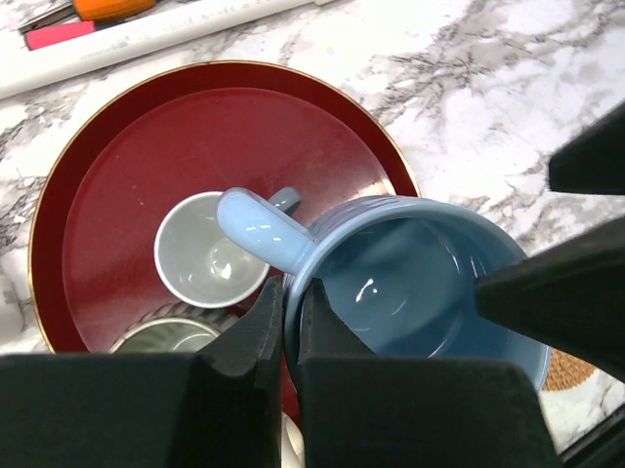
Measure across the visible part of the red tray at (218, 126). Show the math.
Real size ≈ 27.9 cm
Opposite edges: (29, 264), (353, 102)
Size in the image = √((353 − 29)² + (264 − 102)²) = 362 px
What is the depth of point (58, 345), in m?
0.28
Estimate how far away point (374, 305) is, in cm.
17.5
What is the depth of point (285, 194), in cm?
25.4
